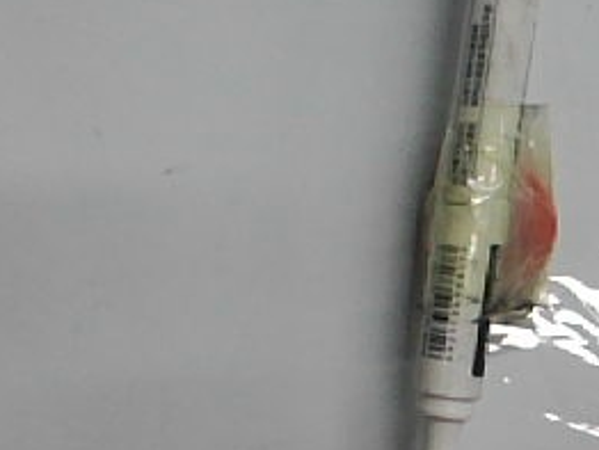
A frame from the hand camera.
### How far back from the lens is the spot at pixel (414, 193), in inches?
10.1 inches

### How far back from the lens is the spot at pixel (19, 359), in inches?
10.1 inches

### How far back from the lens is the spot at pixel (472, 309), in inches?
9.0 inches

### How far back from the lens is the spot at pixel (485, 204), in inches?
9.1 inches

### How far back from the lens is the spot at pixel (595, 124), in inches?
10.0 inches

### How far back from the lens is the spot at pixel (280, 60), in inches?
10.1 inches

